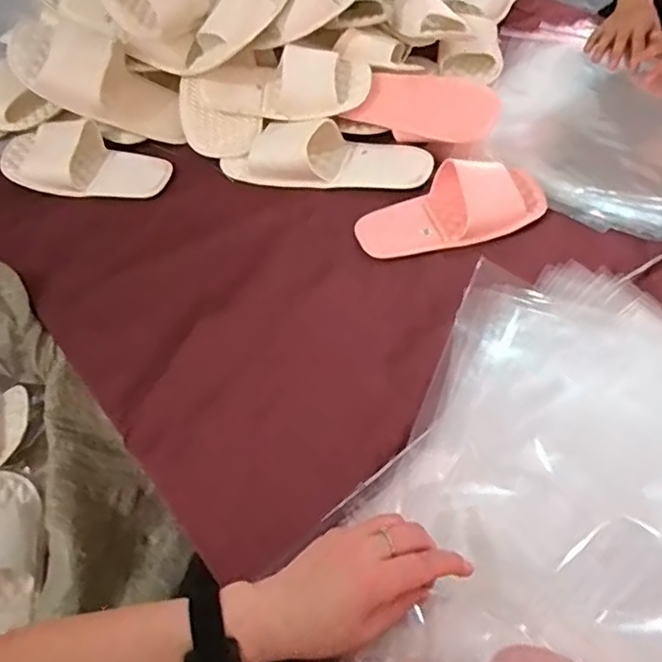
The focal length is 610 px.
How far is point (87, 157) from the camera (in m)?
0.798
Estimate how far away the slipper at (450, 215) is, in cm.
72.6
